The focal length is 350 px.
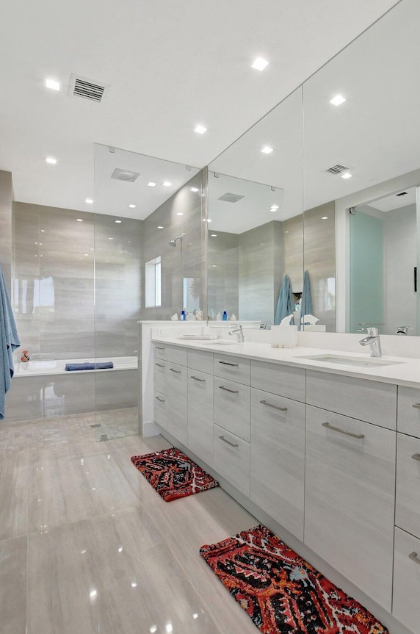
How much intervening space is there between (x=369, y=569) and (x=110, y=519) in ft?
4.29

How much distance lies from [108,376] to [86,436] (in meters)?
0.58

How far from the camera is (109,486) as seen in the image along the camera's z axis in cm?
221

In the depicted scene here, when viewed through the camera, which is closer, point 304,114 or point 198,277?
point 304,114

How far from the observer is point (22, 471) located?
247cm

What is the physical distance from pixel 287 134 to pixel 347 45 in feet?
2.03

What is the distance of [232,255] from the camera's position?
127 inches

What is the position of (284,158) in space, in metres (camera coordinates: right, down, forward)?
(0.55, -1.17, 2.59)

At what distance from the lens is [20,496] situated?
211 centimetres

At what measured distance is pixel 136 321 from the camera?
136 inches

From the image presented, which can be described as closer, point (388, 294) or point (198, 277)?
point (388, 294)

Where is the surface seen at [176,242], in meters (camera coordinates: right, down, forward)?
(-0.36, -0.79, 3.77)

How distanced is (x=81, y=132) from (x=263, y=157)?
1508mm

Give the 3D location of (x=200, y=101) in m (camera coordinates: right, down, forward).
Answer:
(-0.07, -1.52, 2.50)

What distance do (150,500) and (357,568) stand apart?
1.24m

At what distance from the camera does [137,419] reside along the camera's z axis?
10.7 ft

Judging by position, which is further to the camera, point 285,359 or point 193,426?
point 193,426

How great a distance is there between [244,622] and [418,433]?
0.92 metres

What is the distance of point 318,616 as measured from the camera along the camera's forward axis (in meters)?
1.20

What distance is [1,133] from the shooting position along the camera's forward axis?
2.95m

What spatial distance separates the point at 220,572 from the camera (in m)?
1.44

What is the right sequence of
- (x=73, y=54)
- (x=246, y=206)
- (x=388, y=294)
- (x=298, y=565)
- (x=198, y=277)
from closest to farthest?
(x=298, y=565) < (x=388, y=294) < (x=73, y=54) < (x=246, y=206) < (x=198, y=277)

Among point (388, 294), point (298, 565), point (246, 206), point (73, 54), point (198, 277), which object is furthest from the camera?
point (198, 277)
